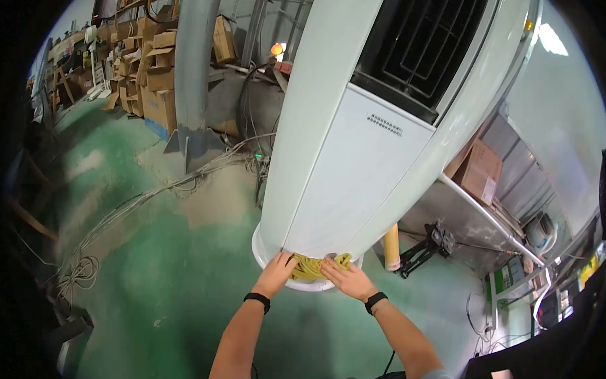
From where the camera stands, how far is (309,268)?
0.496 meters

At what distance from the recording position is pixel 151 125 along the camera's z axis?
1034 millimetres

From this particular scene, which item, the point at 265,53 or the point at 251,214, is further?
the point at 265,53

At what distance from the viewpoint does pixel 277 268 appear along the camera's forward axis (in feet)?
1.528

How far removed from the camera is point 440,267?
3.037 ft

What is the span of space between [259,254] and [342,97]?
648mm

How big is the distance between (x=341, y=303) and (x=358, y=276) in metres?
0.331

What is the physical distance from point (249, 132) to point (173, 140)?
0.443m

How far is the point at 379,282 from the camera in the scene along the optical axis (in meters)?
0.773

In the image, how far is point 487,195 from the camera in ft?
2.344

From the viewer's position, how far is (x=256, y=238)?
2.479 feet

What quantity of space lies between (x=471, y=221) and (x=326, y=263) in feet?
3.106

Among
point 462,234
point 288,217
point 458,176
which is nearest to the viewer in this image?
point 288,217

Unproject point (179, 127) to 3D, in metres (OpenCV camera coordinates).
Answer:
(-0.612, -0.311, 0.825)

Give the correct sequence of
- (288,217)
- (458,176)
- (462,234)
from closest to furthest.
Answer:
(288,217) → (458,176) → (462,234)

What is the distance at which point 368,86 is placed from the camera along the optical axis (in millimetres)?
222

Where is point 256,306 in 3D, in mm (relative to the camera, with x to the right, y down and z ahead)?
(-100, 245, 364)

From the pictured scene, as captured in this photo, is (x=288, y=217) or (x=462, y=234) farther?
(x=462, y=234)

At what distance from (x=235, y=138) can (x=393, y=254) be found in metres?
0.994

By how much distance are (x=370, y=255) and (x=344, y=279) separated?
0.472m

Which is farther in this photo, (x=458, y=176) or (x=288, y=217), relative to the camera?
(x=458, y=176)

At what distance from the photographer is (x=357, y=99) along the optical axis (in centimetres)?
23.3

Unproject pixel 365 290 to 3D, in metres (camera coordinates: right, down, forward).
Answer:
(0.155, 0.252, 0.439)
